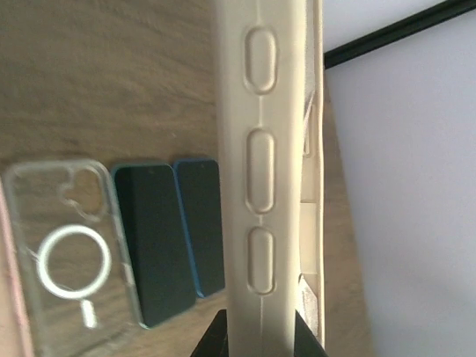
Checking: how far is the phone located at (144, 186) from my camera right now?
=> Roughly 0.319m from the viewpoint.
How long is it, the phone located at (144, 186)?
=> around 0.145m
